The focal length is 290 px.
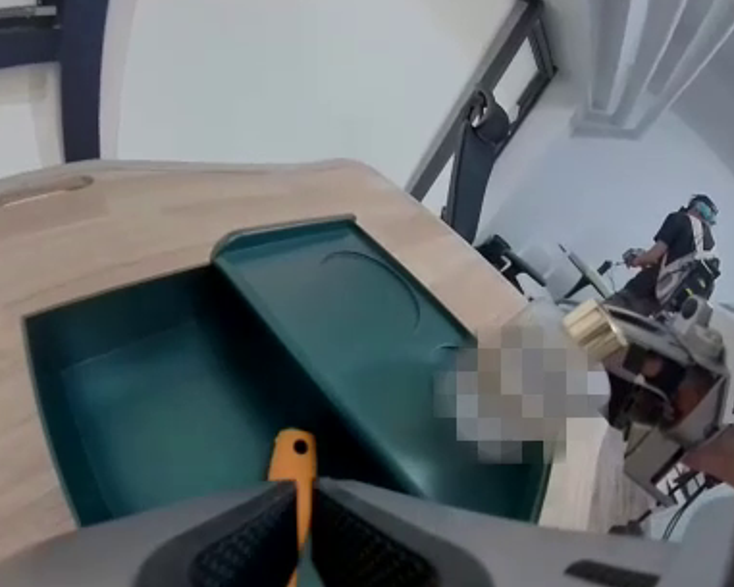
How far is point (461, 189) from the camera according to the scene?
927 millimetres

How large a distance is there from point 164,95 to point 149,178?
0.41 metres

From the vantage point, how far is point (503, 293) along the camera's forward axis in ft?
1.83

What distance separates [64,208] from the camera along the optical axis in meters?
0.19

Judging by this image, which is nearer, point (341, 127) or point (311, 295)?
point (311, 295)

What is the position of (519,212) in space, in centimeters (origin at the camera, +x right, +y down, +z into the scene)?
(140.6, -75.9, 267.8)

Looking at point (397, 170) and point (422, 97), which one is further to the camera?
point (397, 170)

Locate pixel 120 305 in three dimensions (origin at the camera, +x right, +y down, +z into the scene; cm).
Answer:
(-13.5, 0.2, 12.6)

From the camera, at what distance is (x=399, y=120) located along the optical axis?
1.22m

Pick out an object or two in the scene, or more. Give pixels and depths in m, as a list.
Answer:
- drawer [133,401]: 0.127 m

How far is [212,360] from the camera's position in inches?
6.75

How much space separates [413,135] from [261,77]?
2.904 feet

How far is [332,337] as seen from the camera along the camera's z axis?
15.7cm

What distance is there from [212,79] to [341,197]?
18.38 inches

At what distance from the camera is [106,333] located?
128mm

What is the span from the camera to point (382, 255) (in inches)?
9.17

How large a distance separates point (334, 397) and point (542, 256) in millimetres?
2867

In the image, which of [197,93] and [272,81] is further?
[272,81]
